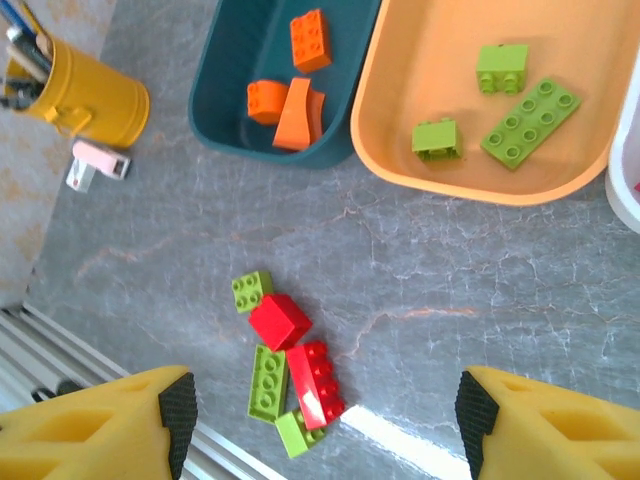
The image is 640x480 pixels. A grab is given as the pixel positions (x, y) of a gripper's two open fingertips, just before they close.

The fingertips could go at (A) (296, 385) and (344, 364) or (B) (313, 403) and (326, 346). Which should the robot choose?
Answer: A

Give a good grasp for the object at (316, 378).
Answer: [[278, 403], [348, 383]]

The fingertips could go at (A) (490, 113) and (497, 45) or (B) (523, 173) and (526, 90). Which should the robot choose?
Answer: A

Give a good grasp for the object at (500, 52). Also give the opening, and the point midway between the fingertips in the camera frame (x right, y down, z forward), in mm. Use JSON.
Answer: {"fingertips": [[462, 106], [544, 45]], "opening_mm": 69, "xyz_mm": [135, -121, 294]}

